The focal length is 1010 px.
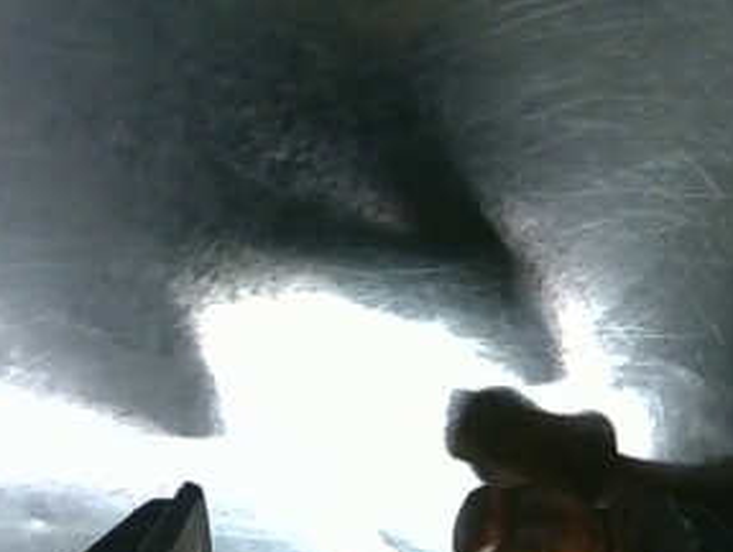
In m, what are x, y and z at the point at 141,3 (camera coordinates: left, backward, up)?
(0.021, -0.095, 0.026)

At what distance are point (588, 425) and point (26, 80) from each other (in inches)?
2.87

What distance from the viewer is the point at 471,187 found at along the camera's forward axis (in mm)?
105

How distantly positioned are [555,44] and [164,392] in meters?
0.057

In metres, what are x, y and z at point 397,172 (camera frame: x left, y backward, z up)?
(-0.003, -0.104, 0.011)

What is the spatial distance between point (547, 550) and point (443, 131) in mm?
47

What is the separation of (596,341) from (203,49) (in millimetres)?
54

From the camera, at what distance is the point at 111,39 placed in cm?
9.7

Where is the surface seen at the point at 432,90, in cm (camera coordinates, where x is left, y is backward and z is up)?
(-0.7, -10.1, 1.9)

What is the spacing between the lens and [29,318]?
10.9 centimetres

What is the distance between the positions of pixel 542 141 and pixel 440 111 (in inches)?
0.45

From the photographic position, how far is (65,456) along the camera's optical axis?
11.7 cm

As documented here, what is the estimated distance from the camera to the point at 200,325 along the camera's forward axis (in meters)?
0.111

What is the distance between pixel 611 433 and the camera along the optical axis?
0.120 meters

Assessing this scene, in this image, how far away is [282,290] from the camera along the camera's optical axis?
109mm

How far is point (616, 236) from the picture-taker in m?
0.109

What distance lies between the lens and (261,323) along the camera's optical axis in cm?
11.1
